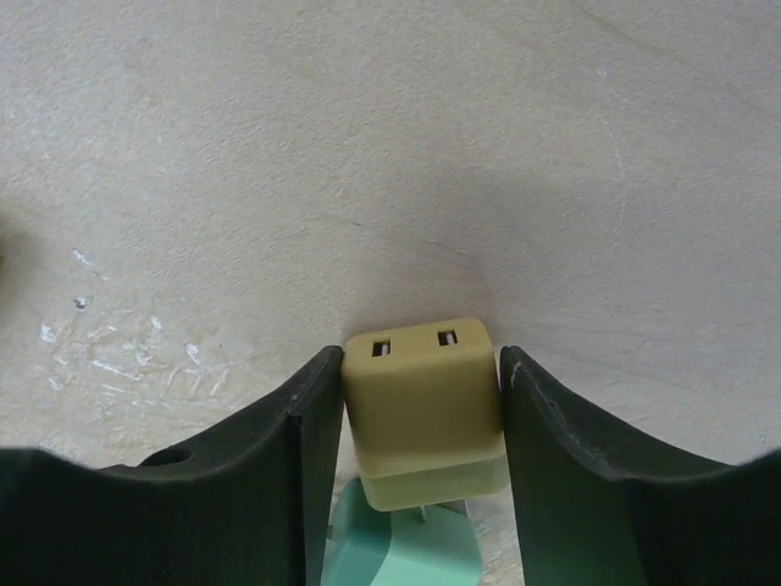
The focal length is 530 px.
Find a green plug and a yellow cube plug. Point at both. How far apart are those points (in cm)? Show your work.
Green plug: at (389, 557), depth ≈ 15.1 cm
Yellow cube plug: at (424, 409), depth ≈ 13.4 cm
Difference in the image plane ≈ 4.7 cm
Depth difference = 15.1 - 13.4 = 1.7 cm
Distance = √(difference in the image plane² + depth difference²) = √(4.7² + 1.7²) = 5.0 cm
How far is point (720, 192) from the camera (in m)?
0.15
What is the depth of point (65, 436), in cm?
15.9
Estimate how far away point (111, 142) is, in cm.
13.3
